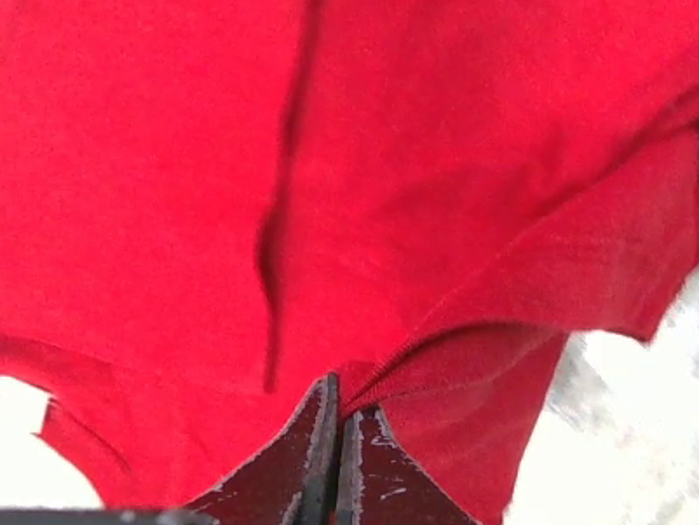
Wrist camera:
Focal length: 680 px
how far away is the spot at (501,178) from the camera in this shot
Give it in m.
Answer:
0.26 m.
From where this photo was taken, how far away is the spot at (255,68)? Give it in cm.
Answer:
28 cm.
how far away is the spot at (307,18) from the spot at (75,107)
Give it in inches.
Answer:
4 in.
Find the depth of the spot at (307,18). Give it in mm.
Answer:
272 mm.
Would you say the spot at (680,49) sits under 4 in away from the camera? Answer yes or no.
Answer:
No.
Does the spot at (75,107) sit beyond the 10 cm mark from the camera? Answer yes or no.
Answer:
Yes.
